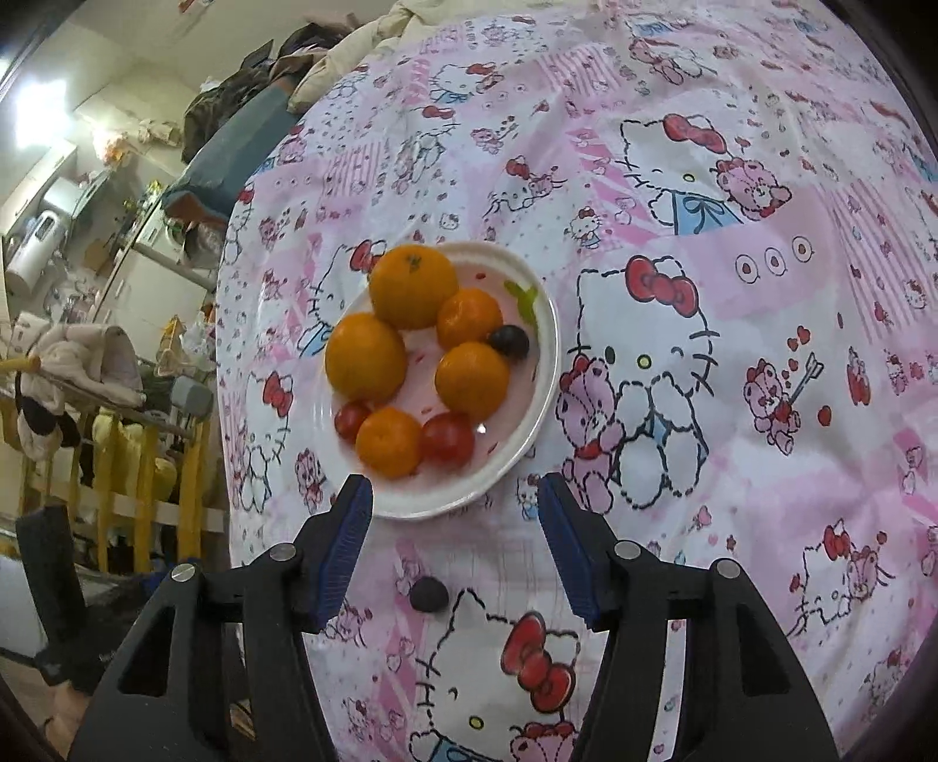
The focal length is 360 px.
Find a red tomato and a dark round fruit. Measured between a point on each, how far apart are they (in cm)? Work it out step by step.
Red tomato: pixel (447, 443), depth ≈ 20.0 cm
Dark round fruit: pixel (509, 340), depth ≈ 20.6 cm
Offset in the image plane ≈ 6.8 cm
Depth offset = 20.6 - 20.0 = 0.6 cm
Total distance = sqrt(offset in the image plane^2 + depth offset^2) = sqrt(6.8^2 + 0.6^2) = 6.8 cm
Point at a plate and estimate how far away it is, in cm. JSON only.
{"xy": [434, 490], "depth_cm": 20.7}
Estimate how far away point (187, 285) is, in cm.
199.1
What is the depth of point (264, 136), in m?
0.47
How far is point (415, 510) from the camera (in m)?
0.20
